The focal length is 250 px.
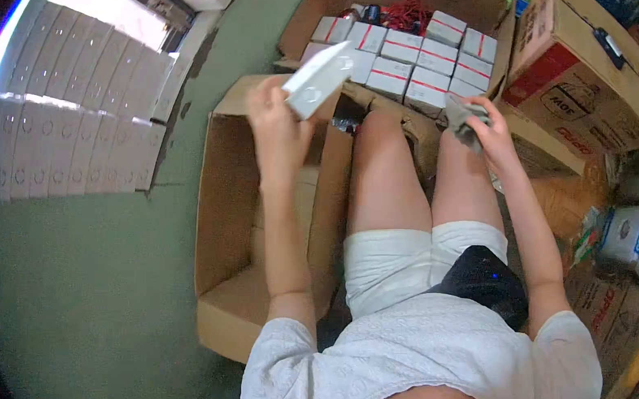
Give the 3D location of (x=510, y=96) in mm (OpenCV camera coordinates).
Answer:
(514, -295, 498)

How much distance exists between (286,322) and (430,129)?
599 mm

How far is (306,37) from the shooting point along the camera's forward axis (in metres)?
0.700

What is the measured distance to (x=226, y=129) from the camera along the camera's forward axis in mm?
561

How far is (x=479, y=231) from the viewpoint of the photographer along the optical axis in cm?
42.9

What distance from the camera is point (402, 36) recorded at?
2.196 ft

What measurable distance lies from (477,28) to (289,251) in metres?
0.935

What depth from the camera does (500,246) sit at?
412 mm

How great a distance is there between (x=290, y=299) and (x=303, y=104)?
0.285 meters

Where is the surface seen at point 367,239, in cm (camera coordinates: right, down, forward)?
(9.7, 8.1, 50.0)

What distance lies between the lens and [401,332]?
23.0 centimetres

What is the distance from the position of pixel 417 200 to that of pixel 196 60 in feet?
1.839

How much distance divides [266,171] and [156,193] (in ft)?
1.057

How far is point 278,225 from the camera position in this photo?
34.6cm

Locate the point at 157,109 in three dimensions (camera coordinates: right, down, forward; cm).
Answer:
(-31.6, -17.0, 38.4)

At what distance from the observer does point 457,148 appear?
50.3 centimetres

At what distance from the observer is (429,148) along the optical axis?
0.612 metres
